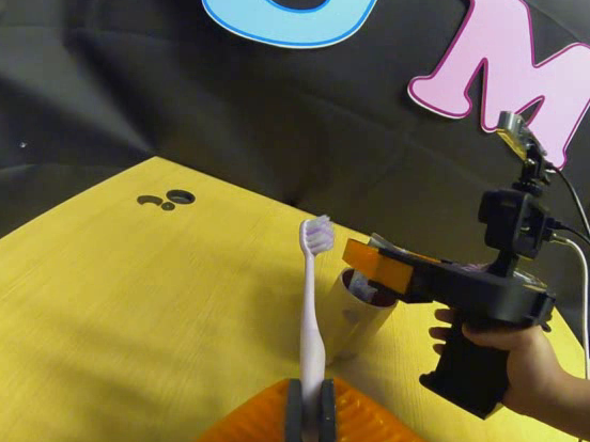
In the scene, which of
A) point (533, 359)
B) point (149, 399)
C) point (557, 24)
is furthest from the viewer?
point (557, 24)

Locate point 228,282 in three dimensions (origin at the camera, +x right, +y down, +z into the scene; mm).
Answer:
(-87, 90, 432)

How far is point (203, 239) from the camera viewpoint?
1.638 feet

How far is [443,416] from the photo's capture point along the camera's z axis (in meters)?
0.318

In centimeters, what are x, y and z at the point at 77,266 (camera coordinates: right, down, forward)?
(-26.2, 5.9, 34.9)

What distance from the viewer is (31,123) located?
1.564ft

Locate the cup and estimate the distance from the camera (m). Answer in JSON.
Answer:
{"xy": [357, 311], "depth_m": 0.333}

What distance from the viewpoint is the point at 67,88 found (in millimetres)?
484

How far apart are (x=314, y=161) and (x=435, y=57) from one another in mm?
295

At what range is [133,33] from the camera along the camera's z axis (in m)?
0.466

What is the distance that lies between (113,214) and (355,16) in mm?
498

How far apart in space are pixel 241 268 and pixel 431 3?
54.2cm

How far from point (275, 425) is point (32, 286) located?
34.4cm

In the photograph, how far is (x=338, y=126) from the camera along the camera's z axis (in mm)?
552

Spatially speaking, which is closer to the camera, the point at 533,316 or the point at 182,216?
the point at 533,316

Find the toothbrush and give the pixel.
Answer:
(312, 311)

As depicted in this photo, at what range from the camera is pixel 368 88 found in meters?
0.499

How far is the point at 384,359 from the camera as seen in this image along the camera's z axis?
39.2 cm

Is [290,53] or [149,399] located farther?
[290,53]
